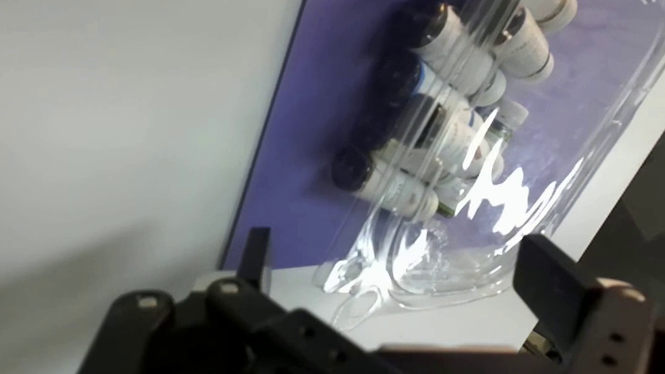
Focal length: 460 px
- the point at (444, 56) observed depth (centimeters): 21
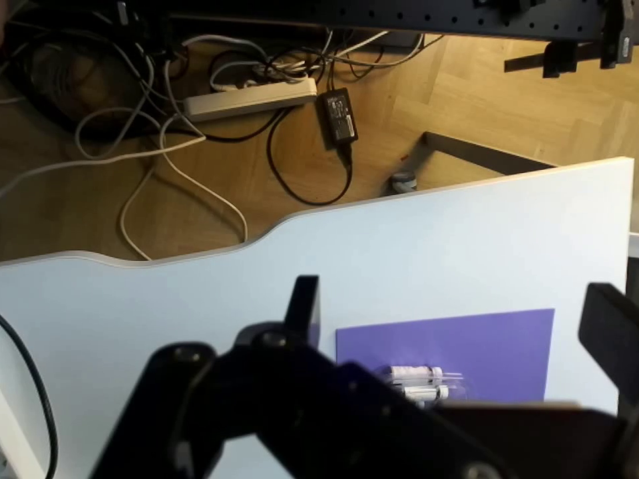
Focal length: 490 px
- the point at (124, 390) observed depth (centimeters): 64
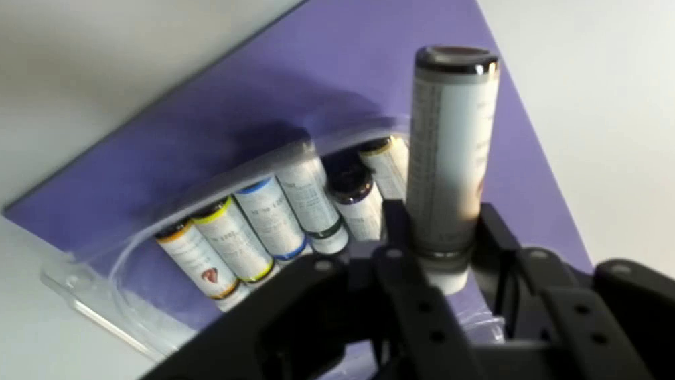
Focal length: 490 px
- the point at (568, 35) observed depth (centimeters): 24
